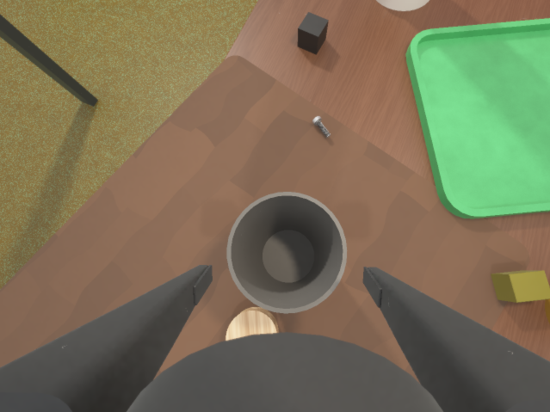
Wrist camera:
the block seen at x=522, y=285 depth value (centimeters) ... 24.0
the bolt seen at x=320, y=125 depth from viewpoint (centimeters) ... 31.0
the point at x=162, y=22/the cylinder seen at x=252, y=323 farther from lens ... point at x=162, y=22
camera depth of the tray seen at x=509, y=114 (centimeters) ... 30.4
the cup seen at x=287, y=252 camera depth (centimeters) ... 28.3
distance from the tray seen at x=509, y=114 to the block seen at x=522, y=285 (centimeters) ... 20.1
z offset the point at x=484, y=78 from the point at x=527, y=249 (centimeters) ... 4.6
